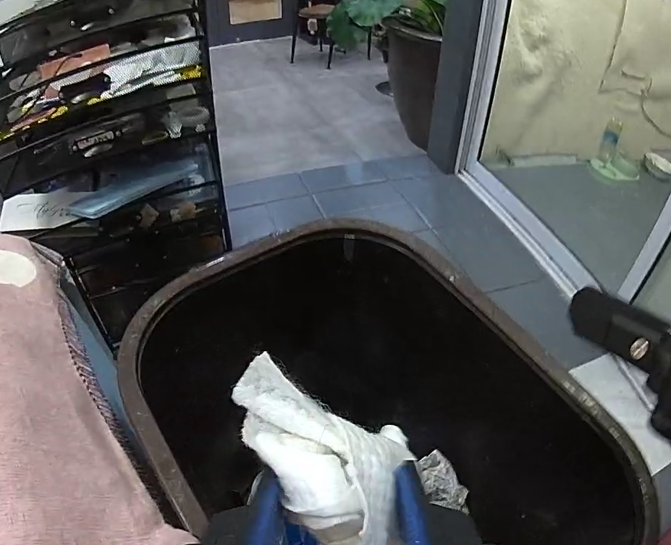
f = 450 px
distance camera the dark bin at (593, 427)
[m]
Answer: Somewhere near 0.202 m.
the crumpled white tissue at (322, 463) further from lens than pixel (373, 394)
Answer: no
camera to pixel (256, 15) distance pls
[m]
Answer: It's roughly 3.581 m from the lens.
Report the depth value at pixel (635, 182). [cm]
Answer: I'd estimate 164.8 cm.
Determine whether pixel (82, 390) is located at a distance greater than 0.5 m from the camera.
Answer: no
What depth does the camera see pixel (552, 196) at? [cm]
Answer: The depth is 143.2 cm.
